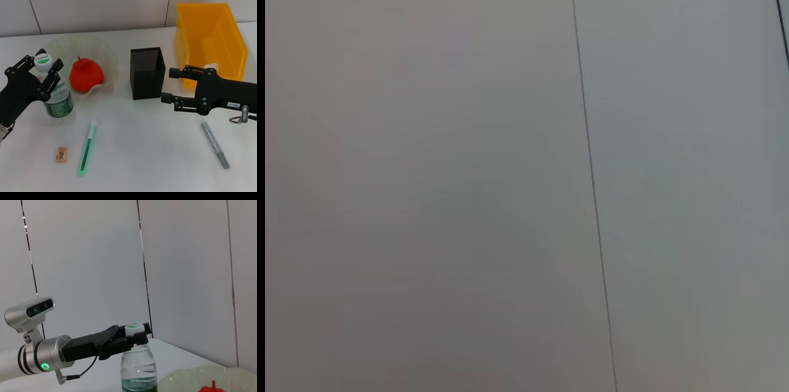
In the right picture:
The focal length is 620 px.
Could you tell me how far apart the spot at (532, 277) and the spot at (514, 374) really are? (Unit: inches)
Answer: 3.4 in
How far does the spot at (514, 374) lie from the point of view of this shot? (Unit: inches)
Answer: 21.1 in
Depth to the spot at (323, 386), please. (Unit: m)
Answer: 0.444 m
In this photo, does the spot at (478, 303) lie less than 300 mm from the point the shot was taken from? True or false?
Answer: False
